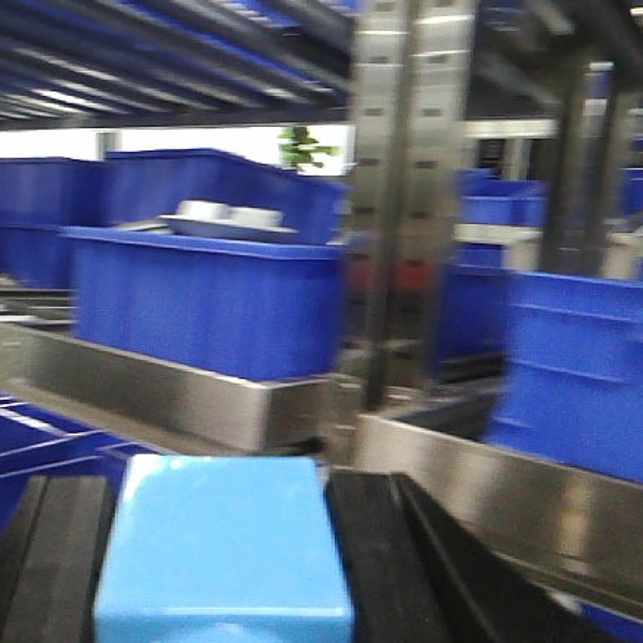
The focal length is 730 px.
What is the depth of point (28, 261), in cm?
183.3
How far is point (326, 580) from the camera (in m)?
0.09
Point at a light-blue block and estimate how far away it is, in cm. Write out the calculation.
Pixel: (223, 608)
Opposite edges: (101, 581), (345, 581)
Span in pixels = 345 - 101 = 244 px
True span: about 3.0 cm
Distance = focal length * true span / span in pixels = 730 * 3.0 / 244 = 9.0 cm
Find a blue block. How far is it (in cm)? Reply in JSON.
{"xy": [204, 303], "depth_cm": 85.5}
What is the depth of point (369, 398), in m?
0.73
